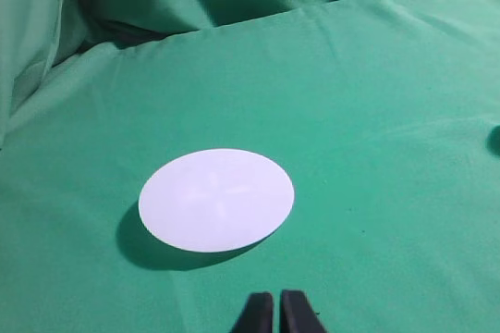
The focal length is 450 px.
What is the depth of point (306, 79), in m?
0.497
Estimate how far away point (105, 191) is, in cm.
39.5
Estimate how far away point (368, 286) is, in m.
0.275
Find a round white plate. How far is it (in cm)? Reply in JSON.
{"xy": [213, 201], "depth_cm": 34.9}
